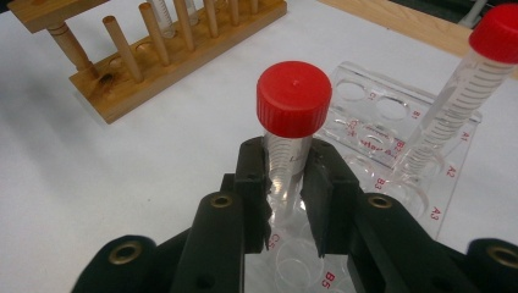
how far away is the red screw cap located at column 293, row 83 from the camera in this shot 5.9 cm or so.
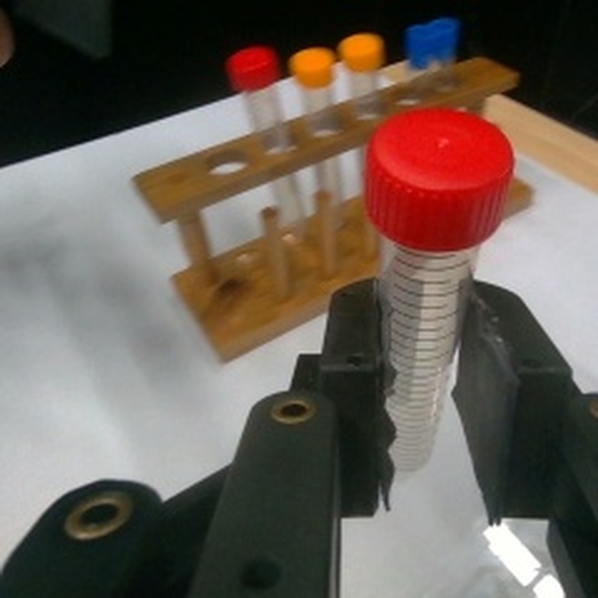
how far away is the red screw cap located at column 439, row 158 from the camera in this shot 6.1 cm or so.
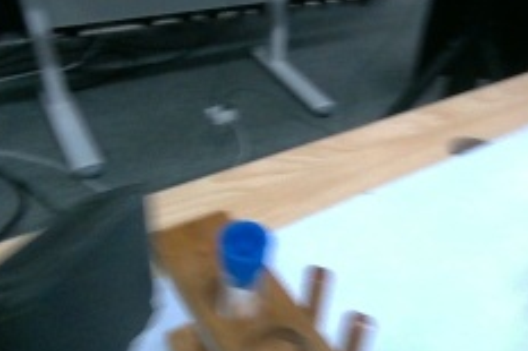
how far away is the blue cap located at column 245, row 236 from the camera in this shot 15.9 cm or so.
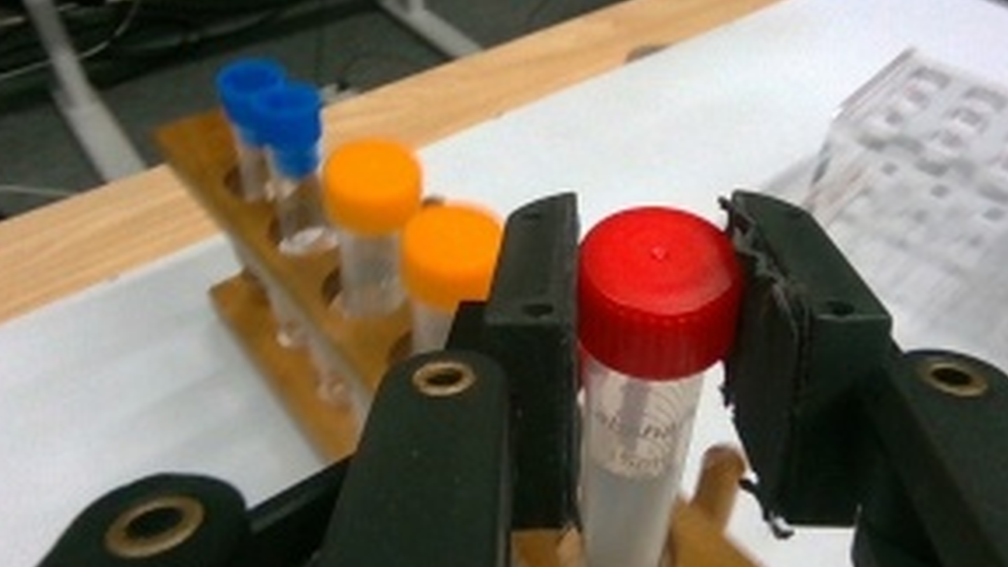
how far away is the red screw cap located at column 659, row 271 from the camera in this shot 9.2 cm or so.
